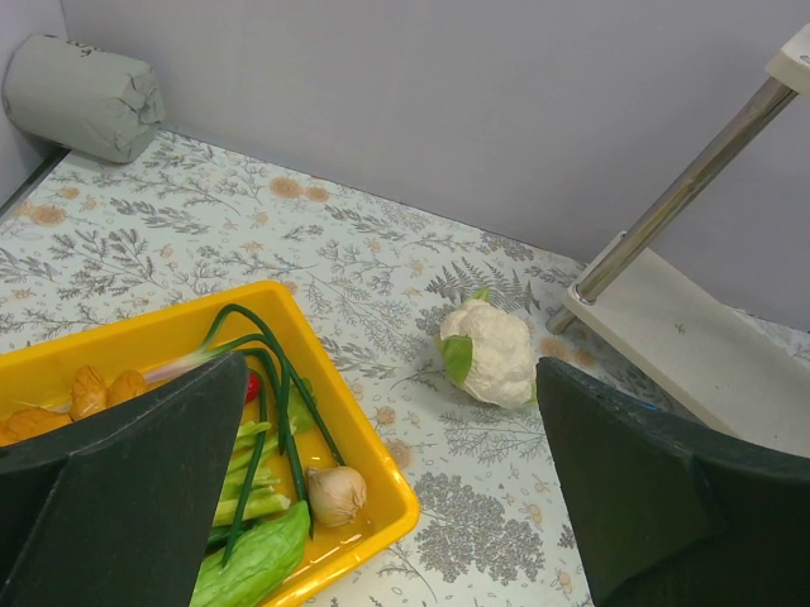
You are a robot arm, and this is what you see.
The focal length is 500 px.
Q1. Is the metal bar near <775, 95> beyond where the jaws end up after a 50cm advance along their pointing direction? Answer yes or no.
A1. No

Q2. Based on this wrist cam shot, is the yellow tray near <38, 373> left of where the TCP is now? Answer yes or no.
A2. Yes

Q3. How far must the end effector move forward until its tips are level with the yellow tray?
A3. 10.9cm

